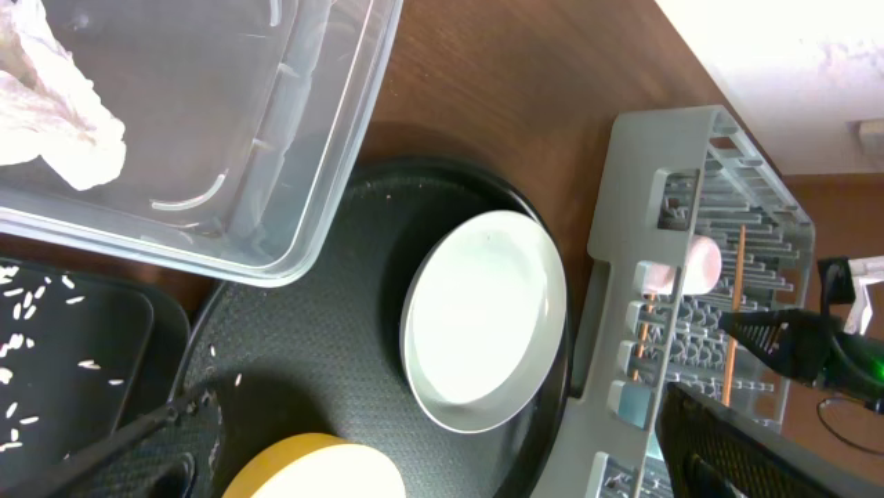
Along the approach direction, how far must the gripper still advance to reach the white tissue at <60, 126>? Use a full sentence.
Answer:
The remaining forward travel before the fingers are even with the white tissue at <60, 126> is 9.6 cm.
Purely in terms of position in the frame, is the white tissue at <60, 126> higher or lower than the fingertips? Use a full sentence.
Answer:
In the frame, the white tissue at <60, 126> appears higher than the fingertips.
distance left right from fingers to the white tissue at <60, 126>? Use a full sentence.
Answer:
Lining my fingers up with the white tissue at <60, 126> takes a sideways move of 14.0 cm left.
